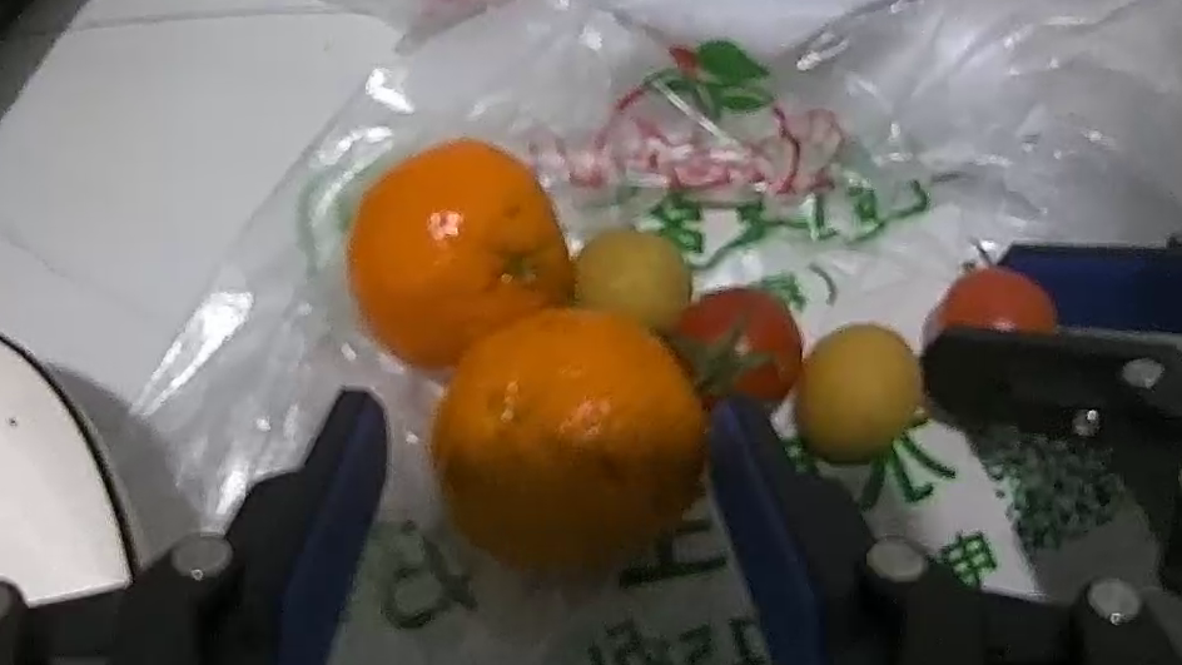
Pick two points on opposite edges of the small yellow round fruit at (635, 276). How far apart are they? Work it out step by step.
Physical size ~ 2.4 cm
Edge pixels: (577, 256), (691, 296)
Size in the image = sqrt((691 - 577)**2 + (296 - 256)**2) = 121 px
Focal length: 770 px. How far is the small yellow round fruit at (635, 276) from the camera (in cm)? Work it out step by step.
Distance = focal length * physical size / size in the image = 770 * 2.4 / 121 = 15.3 cm
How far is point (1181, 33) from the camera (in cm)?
12.9
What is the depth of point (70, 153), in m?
0.225
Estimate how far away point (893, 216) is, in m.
0.182
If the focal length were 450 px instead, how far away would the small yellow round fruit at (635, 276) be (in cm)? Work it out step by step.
Distance = focal length * physical size / size in the image = 450 * 2.4 / 121 = 8.9 cm
